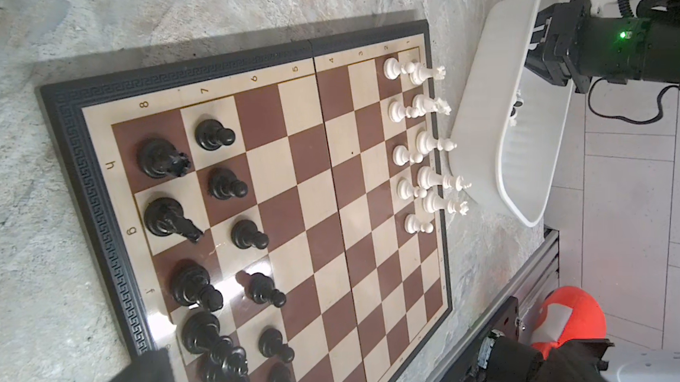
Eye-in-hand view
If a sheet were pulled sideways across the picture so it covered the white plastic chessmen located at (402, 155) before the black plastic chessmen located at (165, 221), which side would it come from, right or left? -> Right.
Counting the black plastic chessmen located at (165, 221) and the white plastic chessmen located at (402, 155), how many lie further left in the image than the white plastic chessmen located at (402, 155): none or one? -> One.
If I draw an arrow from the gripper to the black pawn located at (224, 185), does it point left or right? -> Left.
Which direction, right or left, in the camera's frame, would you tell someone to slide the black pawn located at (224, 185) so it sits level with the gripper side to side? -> Right.
